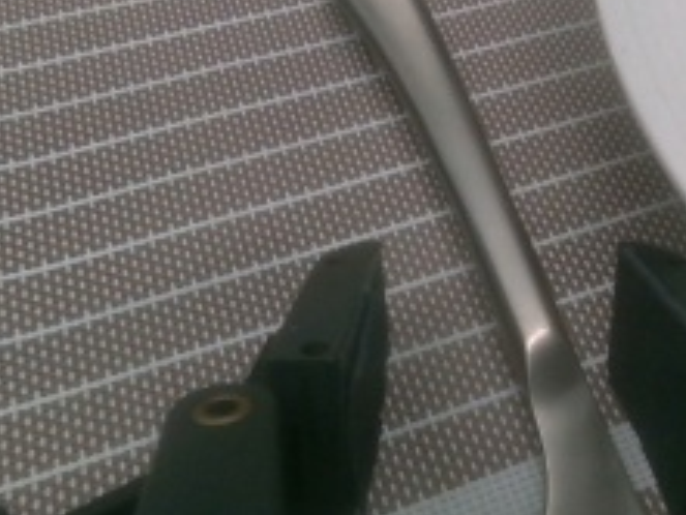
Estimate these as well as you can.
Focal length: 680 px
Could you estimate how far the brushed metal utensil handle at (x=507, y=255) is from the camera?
4.9 in
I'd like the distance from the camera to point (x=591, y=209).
5.2 in
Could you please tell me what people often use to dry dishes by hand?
A tea towel.
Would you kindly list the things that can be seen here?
I can see a metal utensil handle, a striped woven mat, part of a white rounded object and dark gripper fingers.
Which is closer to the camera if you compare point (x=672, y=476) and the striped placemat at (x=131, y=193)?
Point (x=672, y=476)
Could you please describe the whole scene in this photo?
A silver metal utensil handle lies across a woven brown and white surface with pale stripes. Dark gripper fingers reach in from the lower part of the view, and the edge of a white, rounded object shows at the upper right. The picture is slightly blurry and seen from close up.
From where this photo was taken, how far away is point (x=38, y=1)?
6.5 in
